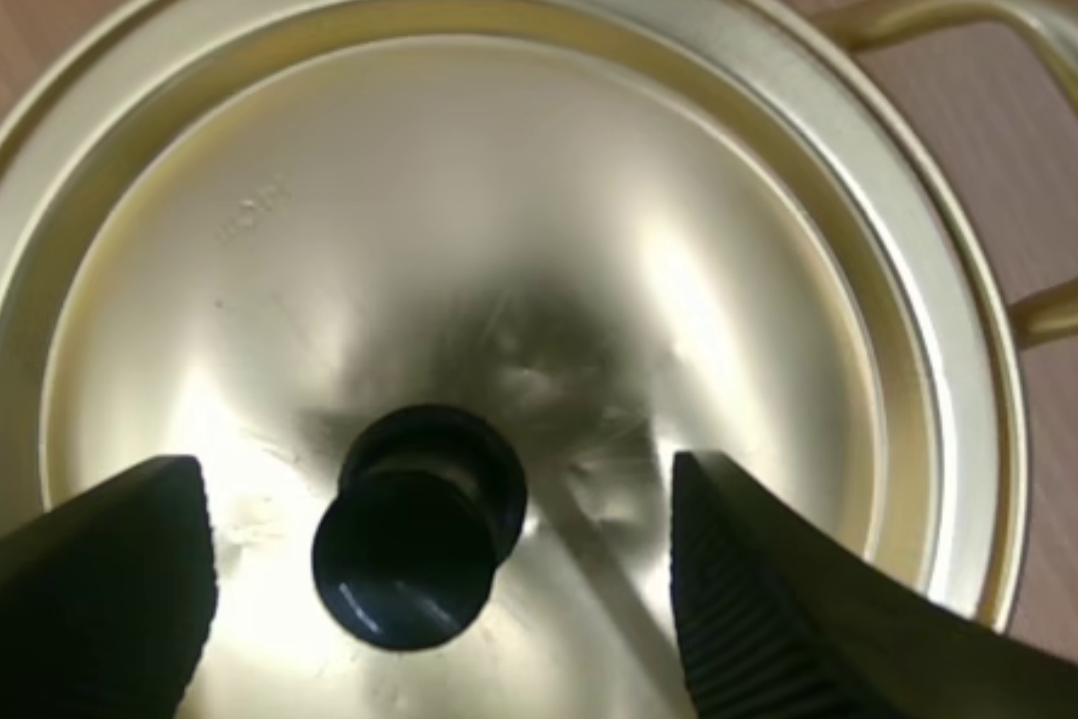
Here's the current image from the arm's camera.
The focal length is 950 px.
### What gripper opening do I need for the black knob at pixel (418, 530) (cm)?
My estimate is 2.2 cm.

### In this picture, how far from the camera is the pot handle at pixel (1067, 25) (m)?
About 0.114 m.

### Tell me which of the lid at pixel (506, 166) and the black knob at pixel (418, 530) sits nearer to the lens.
The black knob is closer to the camera.

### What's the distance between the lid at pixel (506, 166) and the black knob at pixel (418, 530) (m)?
Approximately 0.056 m.

